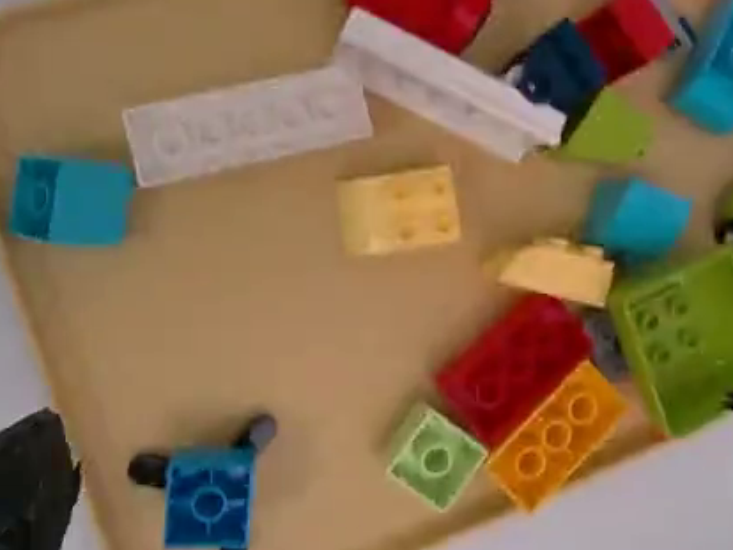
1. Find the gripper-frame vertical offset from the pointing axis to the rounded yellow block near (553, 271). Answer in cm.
8.2 centimetres down
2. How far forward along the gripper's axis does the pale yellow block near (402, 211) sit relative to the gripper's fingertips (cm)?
18.5 centimetres
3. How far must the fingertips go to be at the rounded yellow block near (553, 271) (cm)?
20.1 centimetres
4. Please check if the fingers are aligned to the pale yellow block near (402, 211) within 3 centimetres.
no
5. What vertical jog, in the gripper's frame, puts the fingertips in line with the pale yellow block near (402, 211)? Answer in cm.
6.0 centimetres down
